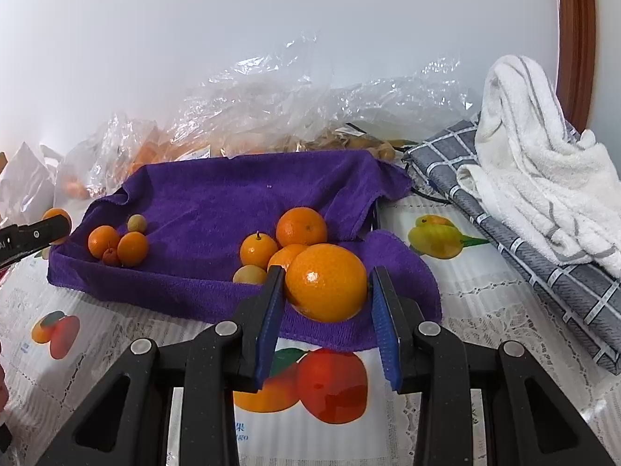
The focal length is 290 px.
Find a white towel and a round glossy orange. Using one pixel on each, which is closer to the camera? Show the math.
White towel: at (550, 188), depth ≈ 18.6 cm
Round glossy orange: at (302, 226), depth ≈ 22.1 cm
Compare the depths: 18.6 < 22.1
Closer: white towel
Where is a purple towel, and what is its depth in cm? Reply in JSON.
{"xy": [201, 206], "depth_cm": 31.4}
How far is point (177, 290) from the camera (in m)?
0.175
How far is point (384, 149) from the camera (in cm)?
37.1
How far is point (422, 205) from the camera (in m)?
0.296
